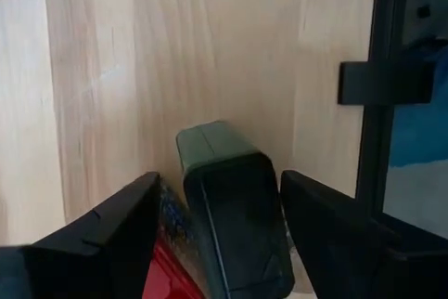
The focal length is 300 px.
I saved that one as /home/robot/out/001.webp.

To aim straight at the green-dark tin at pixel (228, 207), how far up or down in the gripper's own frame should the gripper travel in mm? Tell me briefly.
1 mm down relative to the gripper axis.
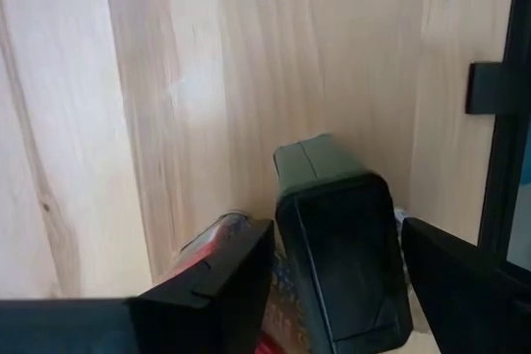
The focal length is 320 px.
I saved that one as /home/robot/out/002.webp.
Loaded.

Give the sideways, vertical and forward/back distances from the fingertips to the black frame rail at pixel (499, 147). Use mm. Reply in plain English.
93 mm to the right, 14 mm up and 67 mm forward, relative to the hand.
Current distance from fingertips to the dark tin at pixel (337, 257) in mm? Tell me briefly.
The dark tin at pixel (337, 257) is 25 mm away.
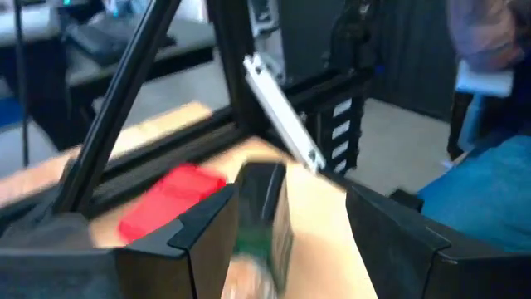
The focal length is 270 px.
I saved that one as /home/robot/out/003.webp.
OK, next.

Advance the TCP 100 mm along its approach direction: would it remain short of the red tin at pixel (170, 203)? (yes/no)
no
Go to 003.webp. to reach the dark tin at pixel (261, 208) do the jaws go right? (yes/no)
no
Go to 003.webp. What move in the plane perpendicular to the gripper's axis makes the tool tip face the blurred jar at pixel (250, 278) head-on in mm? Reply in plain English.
20 mm to the left and 66 mm down, then it's aligned.
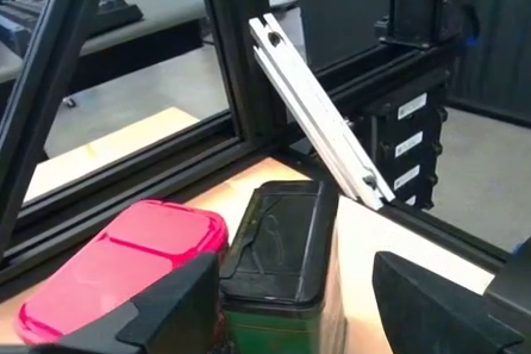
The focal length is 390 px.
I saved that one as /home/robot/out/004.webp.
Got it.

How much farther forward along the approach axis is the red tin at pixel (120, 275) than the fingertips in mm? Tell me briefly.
Still 15 mm.
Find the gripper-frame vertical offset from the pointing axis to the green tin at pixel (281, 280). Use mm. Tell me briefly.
Approximately 1 mm down.
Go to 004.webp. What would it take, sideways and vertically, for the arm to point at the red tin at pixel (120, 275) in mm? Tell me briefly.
Approximately 56 mm to the left and 9 mm down.
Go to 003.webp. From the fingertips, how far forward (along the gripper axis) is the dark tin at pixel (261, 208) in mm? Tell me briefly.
That'd be 39 mm.
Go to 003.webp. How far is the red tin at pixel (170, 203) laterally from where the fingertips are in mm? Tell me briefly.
My estimate is 73 mm to the left.
